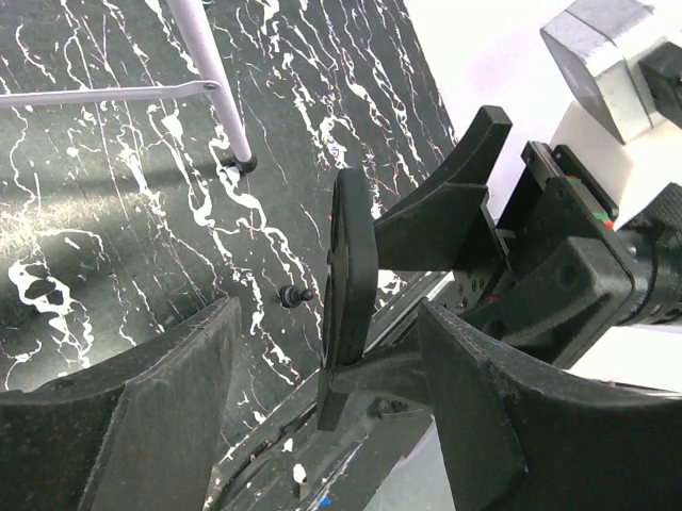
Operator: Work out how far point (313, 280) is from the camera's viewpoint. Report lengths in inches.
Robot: Approximately 16.3 in.
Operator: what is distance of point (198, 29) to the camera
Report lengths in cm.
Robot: Around 18.2 cm.
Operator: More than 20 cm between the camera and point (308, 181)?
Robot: Yes.
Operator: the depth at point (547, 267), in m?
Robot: I'd estimate 0.139 m.
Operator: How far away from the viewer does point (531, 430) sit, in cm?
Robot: Its depth is about 7.0 cm.
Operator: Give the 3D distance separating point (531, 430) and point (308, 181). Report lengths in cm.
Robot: I'd say 37.8 cm.
